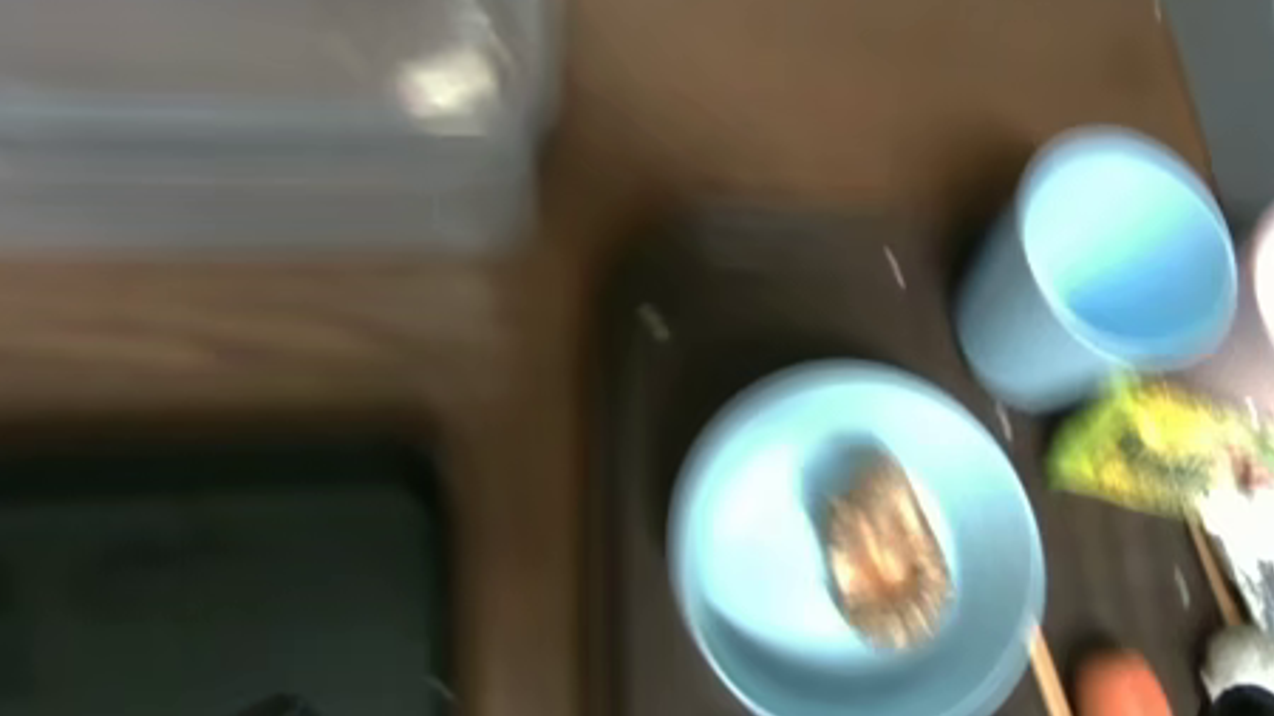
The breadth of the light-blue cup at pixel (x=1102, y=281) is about 9.2 cm.
